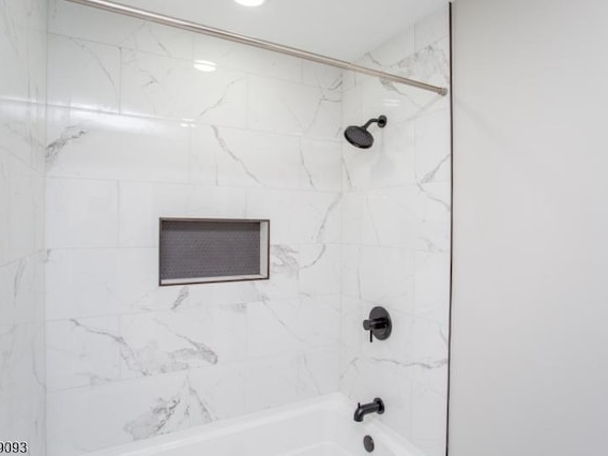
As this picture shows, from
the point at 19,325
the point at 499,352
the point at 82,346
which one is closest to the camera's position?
the point at 19,325

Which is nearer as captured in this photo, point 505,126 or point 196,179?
point 505,126

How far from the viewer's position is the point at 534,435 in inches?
47.5

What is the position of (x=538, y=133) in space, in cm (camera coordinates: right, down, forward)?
(81, -33, 120)

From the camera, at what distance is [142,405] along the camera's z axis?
1.72 m

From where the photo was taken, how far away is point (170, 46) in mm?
1770

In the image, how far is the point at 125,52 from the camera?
1.69m

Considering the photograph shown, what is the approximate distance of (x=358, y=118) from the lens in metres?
2.12

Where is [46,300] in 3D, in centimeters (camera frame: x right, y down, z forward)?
(-110, 31, 155)

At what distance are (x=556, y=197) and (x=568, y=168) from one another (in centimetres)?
10

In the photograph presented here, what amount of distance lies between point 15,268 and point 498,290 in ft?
5.31

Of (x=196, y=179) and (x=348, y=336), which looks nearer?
(x=196, y=179)

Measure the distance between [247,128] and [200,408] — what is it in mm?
1489

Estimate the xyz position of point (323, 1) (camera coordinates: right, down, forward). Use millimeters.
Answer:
(88, -997, 1561)

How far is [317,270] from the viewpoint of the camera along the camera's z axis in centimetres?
216

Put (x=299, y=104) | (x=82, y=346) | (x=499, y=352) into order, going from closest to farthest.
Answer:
(x=499, y=352) → (x=82, y=346) → (x=299, y=104)

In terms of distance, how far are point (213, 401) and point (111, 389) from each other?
1.61 ft

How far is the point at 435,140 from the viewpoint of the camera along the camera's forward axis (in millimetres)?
1604

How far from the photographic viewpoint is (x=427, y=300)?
5.35ft

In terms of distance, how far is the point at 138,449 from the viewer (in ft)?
5.58

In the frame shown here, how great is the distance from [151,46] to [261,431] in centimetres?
206

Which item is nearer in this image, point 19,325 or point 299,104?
point 19,325

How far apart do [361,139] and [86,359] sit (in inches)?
65.4
